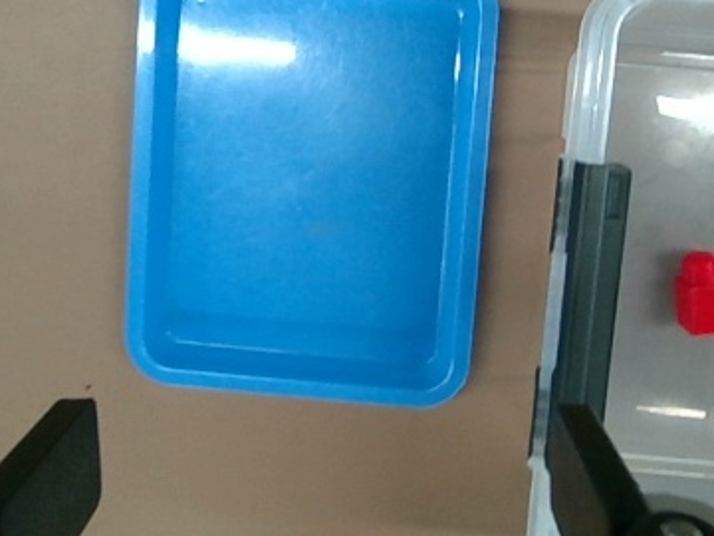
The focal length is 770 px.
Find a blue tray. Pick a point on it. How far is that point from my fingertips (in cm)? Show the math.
Where the fingertips would meet: at (324, 448), depth ~ 16.4 cm
Blue tray: at (312, 100), depth ~ 59.7 cm
Forward = object depth - fingertip depth = 59.7 - 16.4 = 43.3 cm
Right of the fingertips ~ -3.7 cm
Down from the fingertips ~ -10.7 cm
Total distance = sqrt(forward**2 + right**2 + down**2) = sqrt(43.3**2 + (-3.7)**2 + (-10.7)**2) = 44.8 cm
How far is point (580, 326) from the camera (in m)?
0.426
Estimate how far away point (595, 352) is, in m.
0.428
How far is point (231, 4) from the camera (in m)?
0.593
